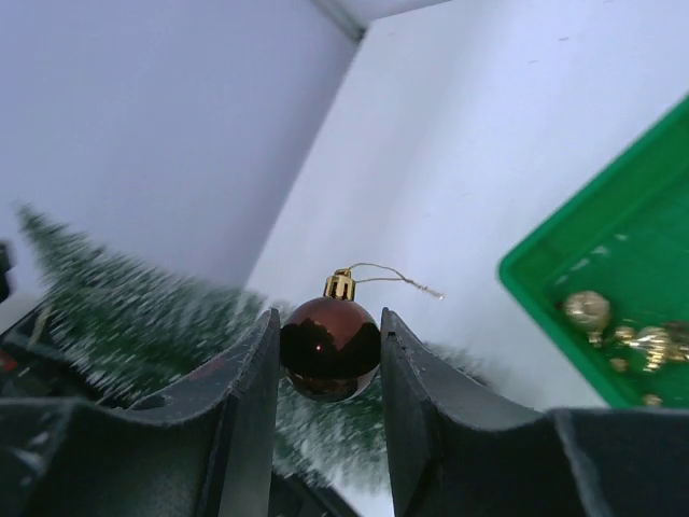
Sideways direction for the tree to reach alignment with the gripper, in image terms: right.
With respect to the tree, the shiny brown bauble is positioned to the right in the frame.
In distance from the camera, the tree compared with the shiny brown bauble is farther.
